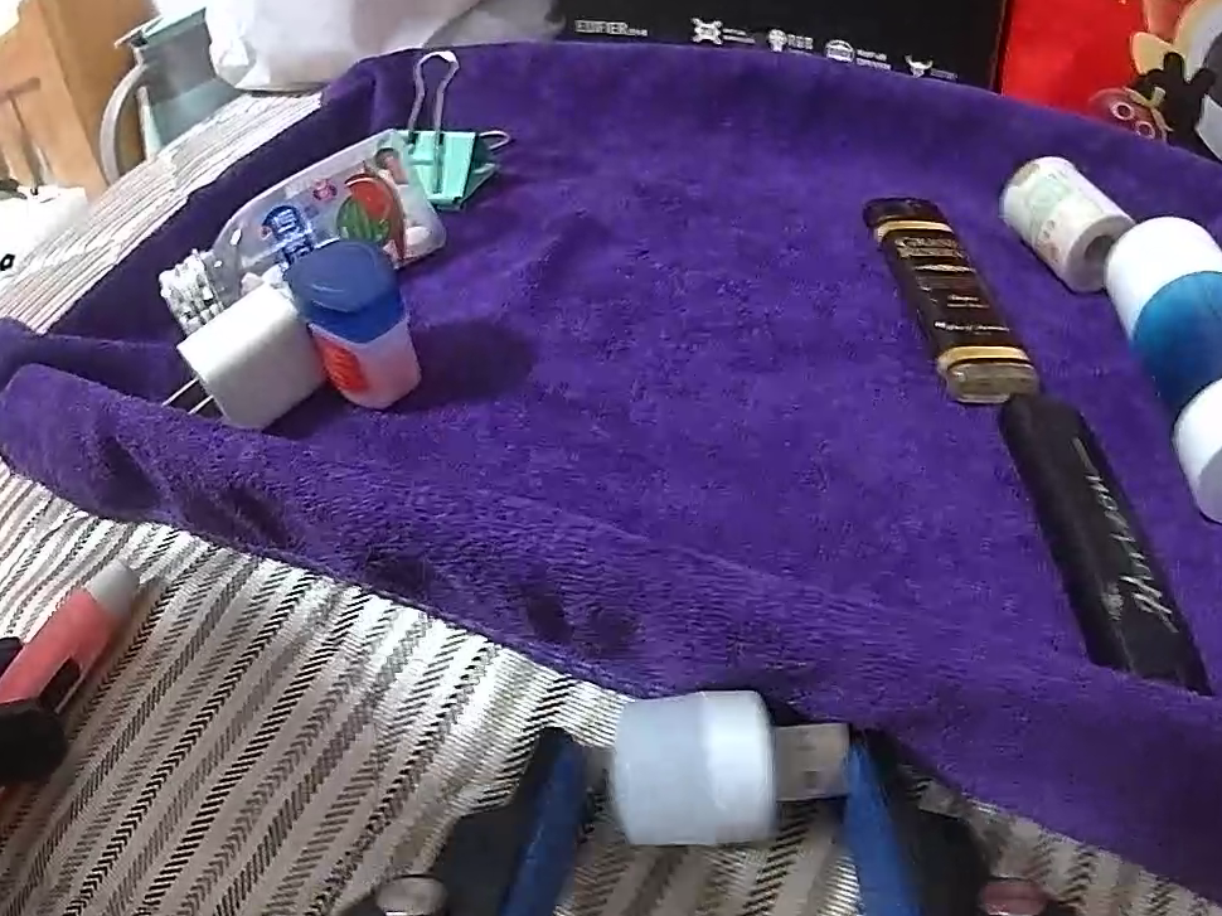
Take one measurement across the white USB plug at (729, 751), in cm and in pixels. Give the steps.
Actual size ~ 2.3 cm
Edge pixels: (729, 692), (729, 846)
Size in pixels = 846 - 692 = 154 px
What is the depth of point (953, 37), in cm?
25.1
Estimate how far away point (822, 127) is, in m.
0.227
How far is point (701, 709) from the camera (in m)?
0.109
